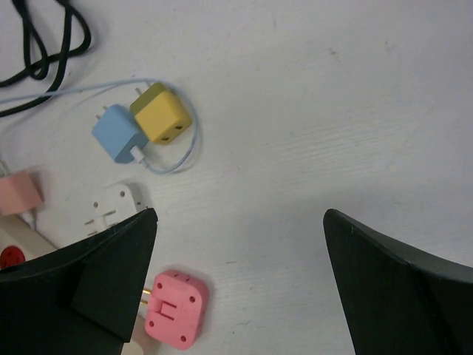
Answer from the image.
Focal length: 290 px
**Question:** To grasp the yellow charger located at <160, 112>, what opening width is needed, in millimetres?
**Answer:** 44 mm or so.

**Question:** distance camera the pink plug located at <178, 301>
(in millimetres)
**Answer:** That's 270 mm.

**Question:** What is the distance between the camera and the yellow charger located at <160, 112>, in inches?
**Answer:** I'd say 10 in.

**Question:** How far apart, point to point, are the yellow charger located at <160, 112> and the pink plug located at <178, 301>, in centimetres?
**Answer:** It comes to 17 cm.

